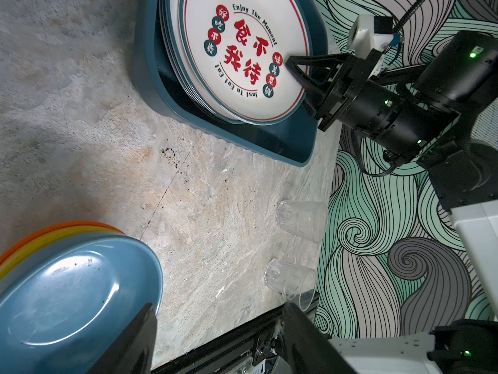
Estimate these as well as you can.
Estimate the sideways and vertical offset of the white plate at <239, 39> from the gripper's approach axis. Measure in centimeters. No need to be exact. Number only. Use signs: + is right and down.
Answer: 3, -13
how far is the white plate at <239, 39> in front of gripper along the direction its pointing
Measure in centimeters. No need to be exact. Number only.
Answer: 27
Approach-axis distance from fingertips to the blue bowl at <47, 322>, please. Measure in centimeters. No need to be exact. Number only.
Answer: 4
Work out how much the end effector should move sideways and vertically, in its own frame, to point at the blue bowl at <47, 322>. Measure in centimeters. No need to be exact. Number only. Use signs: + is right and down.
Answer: -13, 6
